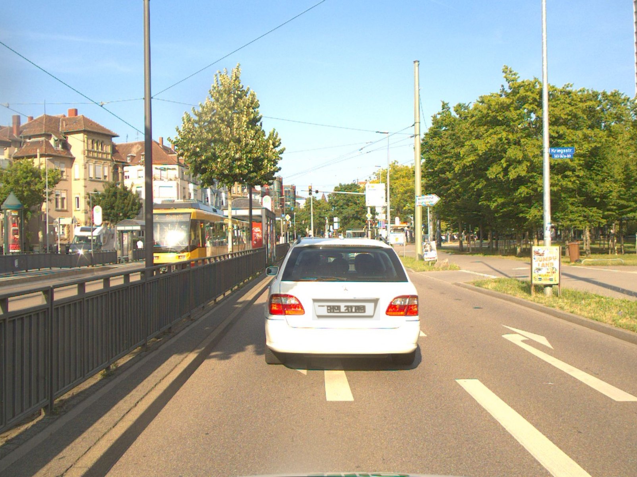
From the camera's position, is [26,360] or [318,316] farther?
[318,316]

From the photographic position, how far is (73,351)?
17.6 ft

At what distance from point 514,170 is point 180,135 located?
19497mm

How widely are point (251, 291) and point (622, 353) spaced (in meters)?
9.97

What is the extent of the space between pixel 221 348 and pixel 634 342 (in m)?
5.97

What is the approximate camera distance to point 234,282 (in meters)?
16.6

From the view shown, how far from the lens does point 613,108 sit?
3475cm

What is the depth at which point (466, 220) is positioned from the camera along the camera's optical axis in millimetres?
47208

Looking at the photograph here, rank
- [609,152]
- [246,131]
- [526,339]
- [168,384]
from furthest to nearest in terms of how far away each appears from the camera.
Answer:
[609,152]
[246,131]
[526,339]
[168,384]

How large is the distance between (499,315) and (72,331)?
891 centimetres

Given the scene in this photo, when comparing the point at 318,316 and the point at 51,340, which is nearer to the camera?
the point at 51,340

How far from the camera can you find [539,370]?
24.4 feet

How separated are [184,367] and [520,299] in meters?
9.63

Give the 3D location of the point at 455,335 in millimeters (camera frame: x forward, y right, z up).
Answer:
(10050, 2142, -1452)

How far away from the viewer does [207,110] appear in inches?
758

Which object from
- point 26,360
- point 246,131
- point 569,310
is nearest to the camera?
point 26,360

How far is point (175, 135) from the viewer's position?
19262 mm

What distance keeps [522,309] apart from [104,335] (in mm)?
9822

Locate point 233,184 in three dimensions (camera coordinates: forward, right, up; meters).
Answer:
(19.57, -2.60, 1.57)

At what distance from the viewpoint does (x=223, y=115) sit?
19326mm

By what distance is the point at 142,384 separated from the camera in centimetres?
607

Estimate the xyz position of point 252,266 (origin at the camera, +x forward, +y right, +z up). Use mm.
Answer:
(21560, -2214, -888)

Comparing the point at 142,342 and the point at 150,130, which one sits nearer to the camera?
the point at 142,342
